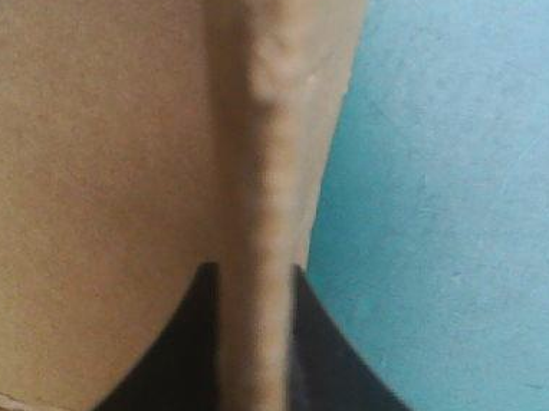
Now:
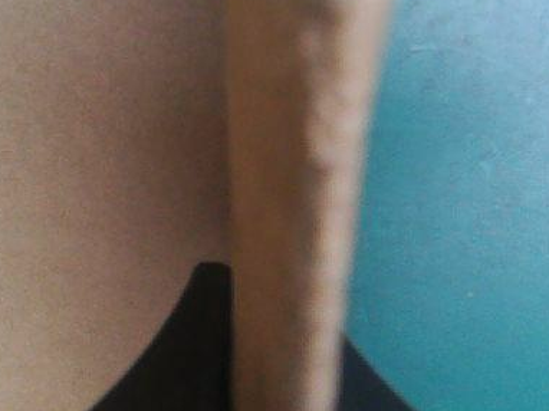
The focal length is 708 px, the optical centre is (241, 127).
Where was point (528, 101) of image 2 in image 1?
[507, 248]
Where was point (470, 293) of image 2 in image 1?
[474, 359]
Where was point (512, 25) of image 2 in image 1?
[499, 207]
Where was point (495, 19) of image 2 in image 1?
[490, 203]
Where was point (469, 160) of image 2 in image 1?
[475, 277]
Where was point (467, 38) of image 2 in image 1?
[476, 210]
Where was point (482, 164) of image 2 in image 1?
[482, 280]
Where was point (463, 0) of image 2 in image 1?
[474, 191]
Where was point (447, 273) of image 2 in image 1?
[461, 344]
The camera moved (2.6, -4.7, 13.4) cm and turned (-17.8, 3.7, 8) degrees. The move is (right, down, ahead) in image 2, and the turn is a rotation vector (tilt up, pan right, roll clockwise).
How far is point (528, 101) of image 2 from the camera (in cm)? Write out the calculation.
Match in image 1: (507, 248)
Lens distortion: small
Without the rotation = (507, 248) rotated by (17.8, -3.7, -8) degrees = (455, -8)
Shift in y = -8 - 101 = -109 px
Pixels from centre = -8 - 127 = -135 px
Depth = (focal length * move down - pixels from centre * move ahead) / shift = (708 * (-4.7) - (-135) * 13.4) / (-109) = (-3327.6 - (-1809)) / (-109) = -1518.6 / (-109) = 13.9 cm
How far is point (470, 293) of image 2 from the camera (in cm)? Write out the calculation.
Match in image 1: (474, 359)
Lens distortion: small
Without the rotation = (474, 359) rotated by (17.8, -3.7, -8) degrees = (428, 101)
Shift in y = 101 - 293 = -192 px
Pixels from centre = 101 - 127 = -26 px
Depth = (focal length * move down - pixels from centre * move ahead) / shift = (708 * (-4.7) - (-26) * 13.4) / (-192) = (-3327.6 - (-348.4)) / (-192) = -2979.2 / (-192) = 15.5 cm
